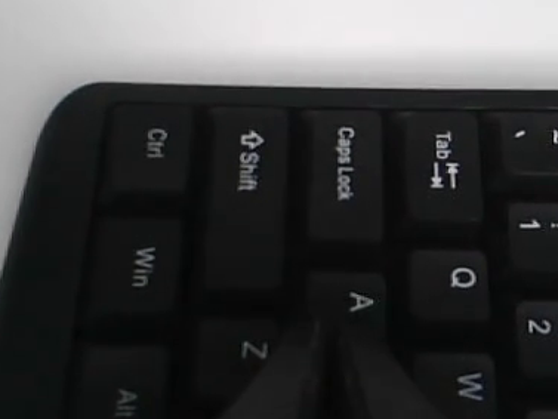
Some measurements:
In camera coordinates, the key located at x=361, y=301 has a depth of thirteen centimetres.
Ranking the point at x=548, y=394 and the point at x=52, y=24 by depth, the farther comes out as the point at x=52, y=24.
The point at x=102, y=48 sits seventeen centimetres from the camera.
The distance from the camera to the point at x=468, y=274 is thirteen centimetres.
